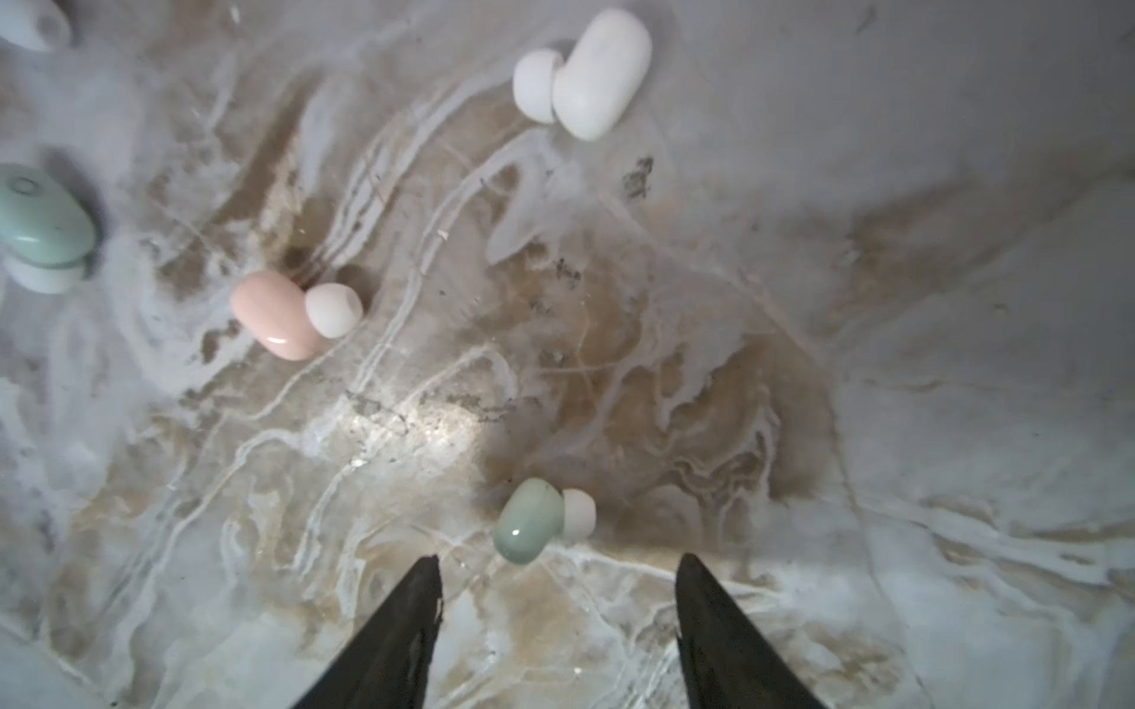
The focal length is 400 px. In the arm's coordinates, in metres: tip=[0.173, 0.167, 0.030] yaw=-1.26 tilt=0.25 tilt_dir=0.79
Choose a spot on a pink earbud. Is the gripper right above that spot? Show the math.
Pink earbud: at (276, 314)
Where the gripper would land: (560, 538)
Offset right in the picture ≈ -0.065 m
Offset up in the picture ≈ 0.057 m
Picture right, in the arm's axes = (cos(yaw), sin(yaw)) = (cos(-1.26), sin(-1.26)) = (0.306, -0.952)
Picture up, in the arm's axes = (-sin(yaw), cos(yaw)) = (0.952, 0.306)
Move = offset right * picture right + offset up * picture up = -0.065 * (0.306, -0.952) + 0.057 * (0.952, 0.306) = (0.034, 0.079) m
New position = tip + move = (0.173, 0.167) + (0.034, 0.079) = (0.207, 0.246) m
Length of the move = sqrt(0.034^2 + 0.079^2) = 0.086 m
Lined up (within 0.02 m)? 0.086 >= 0.02, so no
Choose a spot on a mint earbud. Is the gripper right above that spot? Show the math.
Mint earbud: at (528, 522)
Where the gripper would land: (560, 538)
Offset right in the picture ≈ -0.008 m
Offset up in the picture ≈ 0.008 m
Picture right, in the arm's axes = (cos(yaw), sin(yaw)) = (cos(-1.26), sin(-1.26)) = (0.306, -0.952)
Picture up, in the arm's axes = (-sin(yaw), cos(yaw)) = (0.952, 0.306)
Move = offset right * picture right + offset up * picture up = -0.008 * (0.306, -0.952) + 0.008 * (0.952, 0.306) = (0.005, 0.010) m
New position = tip + move = (0.173, 0.167) + (0.005, 0.010) = (0.178, 0.177) m
Length of the move = sqrt(0.005^2 + 0.010^2) = 0.011 m
Lined up (within 0.02 m)? 0.011 < 0.02, so yes
